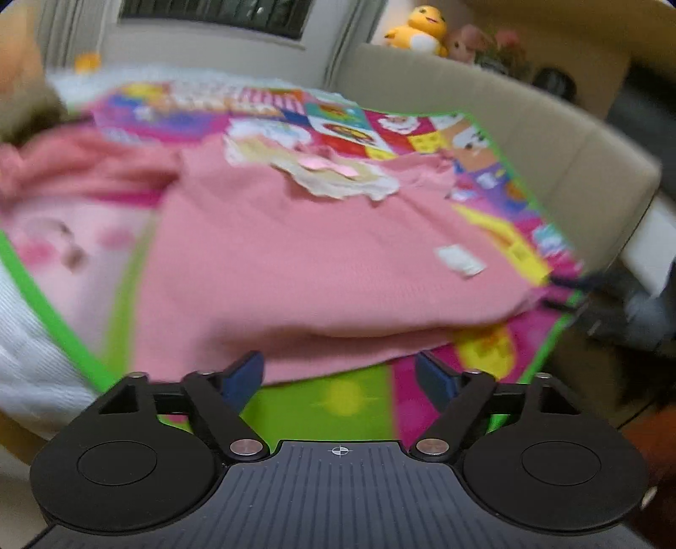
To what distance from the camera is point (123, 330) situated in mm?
157

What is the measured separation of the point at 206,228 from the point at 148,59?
224.2 centimetres

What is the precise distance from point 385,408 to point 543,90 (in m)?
1.383

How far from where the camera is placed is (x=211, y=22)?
1.507 meters

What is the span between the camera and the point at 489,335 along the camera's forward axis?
0.289 m

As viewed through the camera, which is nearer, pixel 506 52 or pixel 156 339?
pixel 156 339

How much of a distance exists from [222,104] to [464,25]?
1.605 metres

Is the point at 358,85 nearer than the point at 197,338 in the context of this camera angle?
No

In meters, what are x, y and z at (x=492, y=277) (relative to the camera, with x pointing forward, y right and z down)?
(0.330, 0.175, -0.001)

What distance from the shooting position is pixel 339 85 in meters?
1.406

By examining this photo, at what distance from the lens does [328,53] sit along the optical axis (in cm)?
191.1

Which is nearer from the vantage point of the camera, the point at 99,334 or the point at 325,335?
the point at 99,334

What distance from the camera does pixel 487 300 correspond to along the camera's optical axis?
29.6cm

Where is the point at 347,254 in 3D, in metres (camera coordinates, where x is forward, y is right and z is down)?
(0.264, 0.007, -0.020)

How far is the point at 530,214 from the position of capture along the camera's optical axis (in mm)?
590

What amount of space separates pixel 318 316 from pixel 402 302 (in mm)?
76

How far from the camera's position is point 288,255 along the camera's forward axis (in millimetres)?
233

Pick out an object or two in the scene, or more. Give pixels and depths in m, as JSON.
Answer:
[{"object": "colourful play mat", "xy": [347, 401], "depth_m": 0.195}, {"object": "pink garment", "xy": [321, 254], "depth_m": 0.252}]
